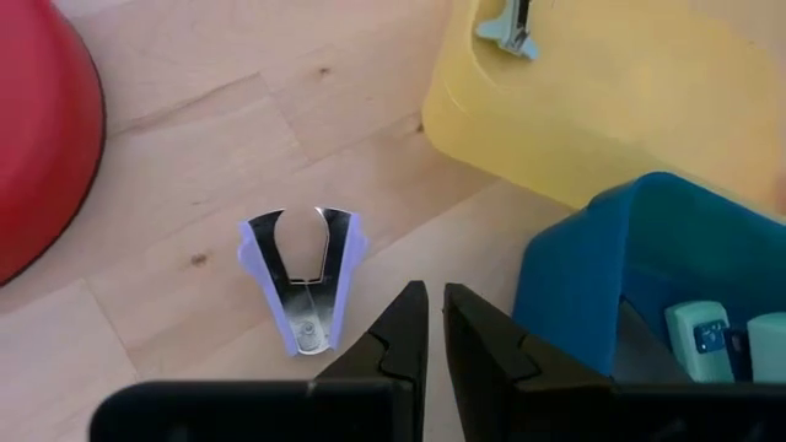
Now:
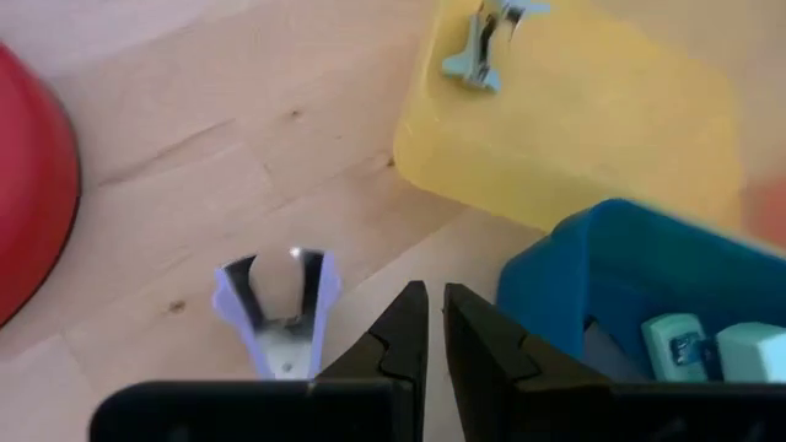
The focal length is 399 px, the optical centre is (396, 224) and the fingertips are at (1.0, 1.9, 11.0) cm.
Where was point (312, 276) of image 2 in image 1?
[336, 238]
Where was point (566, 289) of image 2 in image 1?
[603, 262]
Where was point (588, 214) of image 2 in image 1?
[633, 185]
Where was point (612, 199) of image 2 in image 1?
[657, 172]
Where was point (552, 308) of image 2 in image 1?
[585, 283]
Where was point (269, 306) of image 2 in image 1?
[293, 265]
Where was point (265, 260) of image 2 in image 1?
[291, 218]
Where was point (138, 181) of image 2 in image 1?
[162, 130]
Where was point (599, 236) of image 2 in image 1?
[641, 210]
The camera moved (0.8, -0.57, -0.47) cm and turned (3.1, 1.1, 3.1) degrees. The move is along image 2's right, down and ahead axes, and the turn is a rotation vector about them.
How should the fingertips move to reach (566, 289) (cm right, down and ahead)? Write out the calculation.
Match in image 1: (603, 262)
Lens distortion: small
With the camera's turn undone = (603, 262) rotated by (-3.1, -1.1, -3.1) degrees = (597, 272)
Parallax in x = 597 − 566 = 31 px
Pixels from centre = 597 − 396 = 201 px
Depth = (focal length × move right − pixels from centre × move ahead) ÷ parallax = (399 × 0.8 − 201 × (-0.47)) ÷ 31 = (319.2 − (-94.47)) ÷ 31 = 413.67 ÷ 31 = 13.3 cm
Right of the camera = (x − centre x) × depth ÷ focal length = (566 − 396) × 13.3 ÷ 399 = 5.7 cm
Down from the camera = (y − centre y) × depth ÷ focal length = (289 − 224) × 13.3 ÷ 399 = 2.2 cm
Offset = (right, down, depth) − fingertips = (5.7, 2.2, 13.3) − (1.0, 1.9, 11.0) = (4.7, 0.3, 2.3) cm
Would the fingertips close on that exact spot? no
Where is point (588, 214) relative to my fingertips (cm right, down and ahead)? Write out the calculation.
Match in image 1: (633, 185)
Lens distortion: small
With the camera's turn undone = (633, 185) rotated by (-3.1, -1.1, -3.1) degrees = (620, 195)
Parallax in x = 620 − 588 = 32 px
Pixels from centre = 620 − 396 = 224 px
Depth = (focal length × move right − pixels from centre × move ahead) ÷ parallax = (399 × 0.8 − 224 × (-0.47)) ÷ 32 = (319.2 − (-105.28)) ÷ 32 = 424.48 ÷ 32 = 13.3 cm
Right of the camera = (x − centre x) × depth ÷ focal length = (588 − 396) × 13.3 ÷ 399 = 6.4 cm
Down from the camera = (y − centre y) × depth ÷ focal length = (214 − 224) × 13.3 ÷ 399 = -0.3 cm
Offset = (right, down, depth) − fingertips = (6.4, -0.3, 13.3) − (1.0, 1.9, 11.0) = (5.4, -2.2, 2.3) cm
Would the fingertips close on that exact spot? no
